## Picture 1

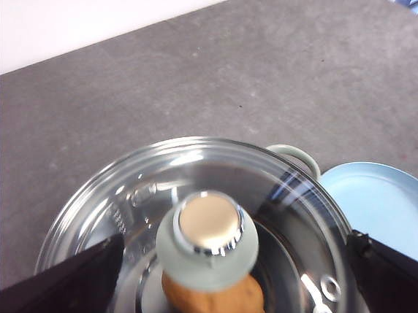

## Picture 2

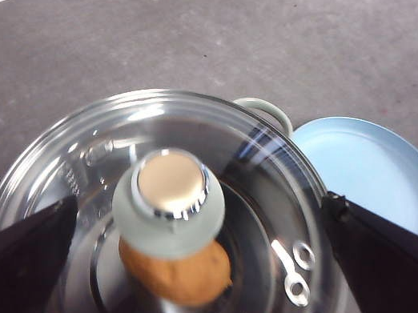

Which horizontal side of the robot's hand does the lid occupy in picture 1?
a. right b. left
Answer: a
